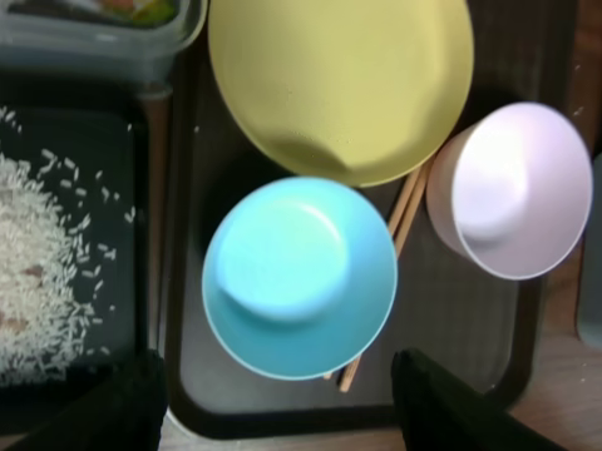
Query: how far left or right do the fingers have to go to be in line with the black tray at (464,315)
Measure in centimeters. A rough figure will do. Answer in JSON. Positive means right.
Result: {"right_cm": 15}
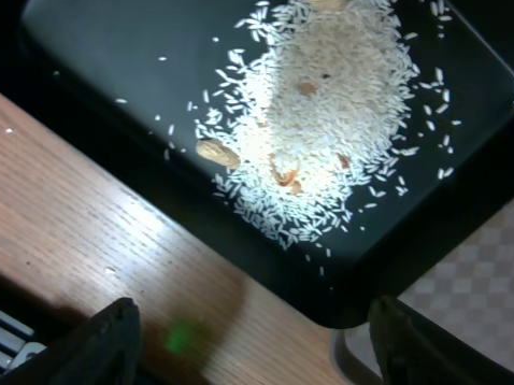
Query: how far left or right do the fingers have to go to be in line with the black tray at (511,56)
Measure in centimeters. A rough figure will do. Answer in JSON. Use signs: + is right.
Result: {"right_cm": 14}
